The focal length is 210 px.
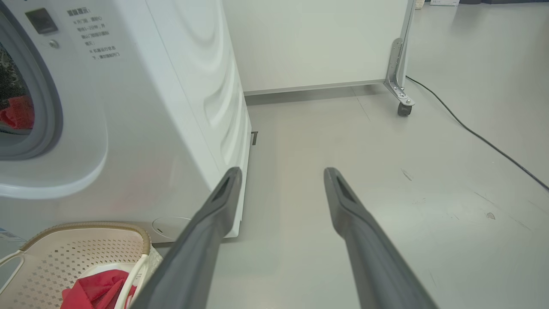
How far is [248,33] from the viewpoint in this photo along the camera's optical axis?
2.478ft

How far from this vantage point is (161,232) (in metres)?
0.450

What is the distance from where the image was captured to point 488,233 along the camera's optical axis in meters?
0.446

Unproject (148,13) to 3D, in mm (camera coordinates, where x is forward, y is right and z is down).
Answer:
(220, -138, -170)

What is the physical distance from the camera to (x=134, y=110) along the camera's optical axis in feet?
0.818

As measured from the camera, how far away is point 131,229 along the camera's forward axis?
39.3cm

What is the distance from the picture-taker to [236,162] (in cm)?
53.8

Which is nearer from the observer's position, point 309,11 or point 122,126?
point 122,126

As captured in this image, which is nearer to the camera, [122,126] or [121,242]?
[122,126]

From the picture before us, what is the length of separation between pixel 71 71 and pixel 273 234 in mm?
454

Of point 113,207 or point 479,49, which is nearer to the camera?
point 113,207

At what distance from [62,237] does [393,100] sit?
3.745ft

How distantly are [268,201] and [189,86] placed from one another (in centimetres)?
36.4

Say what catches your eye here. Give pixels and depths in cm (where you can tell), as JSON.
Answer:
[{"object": "thin black cable", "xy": [496, 148]}, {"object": "big white front-loading washing machine", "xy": [171, 129], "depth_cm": 27.1}, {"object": "white panel", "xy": [318, 43], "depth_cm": 77.3}]

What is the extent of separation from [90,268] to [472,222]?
2.945ft

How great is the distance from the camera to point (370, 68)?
0.828 metres

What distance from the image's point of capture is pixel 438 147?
65.5cm

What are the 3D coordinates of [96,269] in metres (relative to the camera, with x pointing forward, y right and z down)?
(0.469, -0.417, 0.233)
